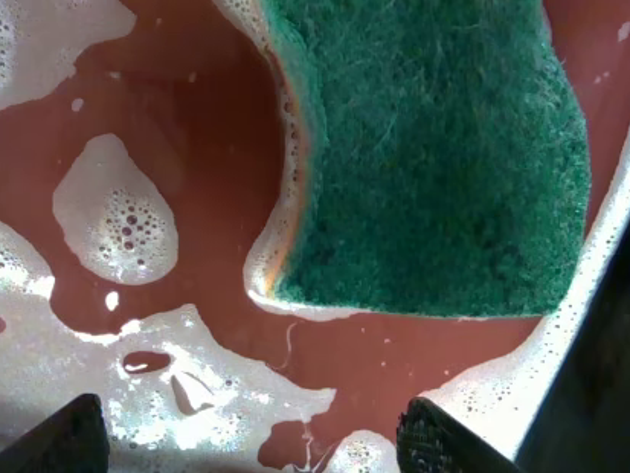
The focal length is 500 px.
From this vantage point, how far off is the spot at pixel x=362, y=420 (mm)? Answer: 143
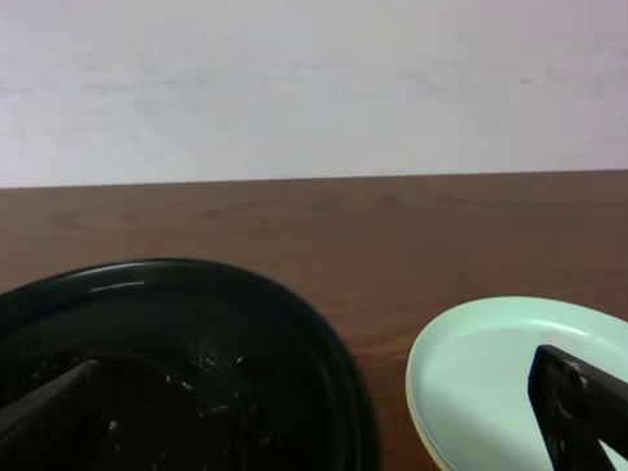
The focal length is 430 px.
From this vantage point, how far off is the spot at pixel x=49, y=144 (mm)? Answer: 581
